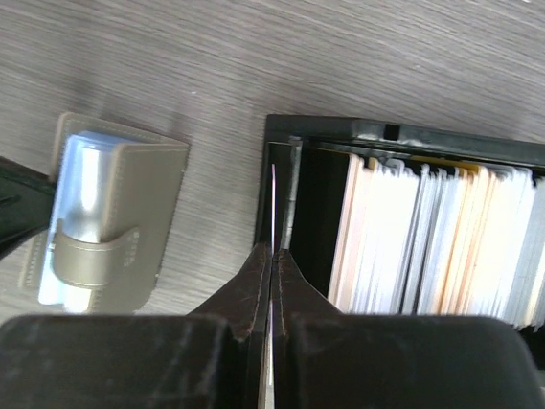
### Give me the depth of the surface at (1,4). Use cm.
22.4 cm

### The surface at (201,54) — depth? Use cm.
23.0 cm

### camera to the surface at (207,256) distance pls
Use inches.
9.9 in

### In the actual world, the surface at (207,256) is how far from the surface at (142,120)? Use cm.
9.7 cm

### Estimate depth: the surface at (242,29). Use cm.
22.8 cm

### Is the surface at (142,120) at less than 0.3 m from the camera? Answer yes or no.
Yes

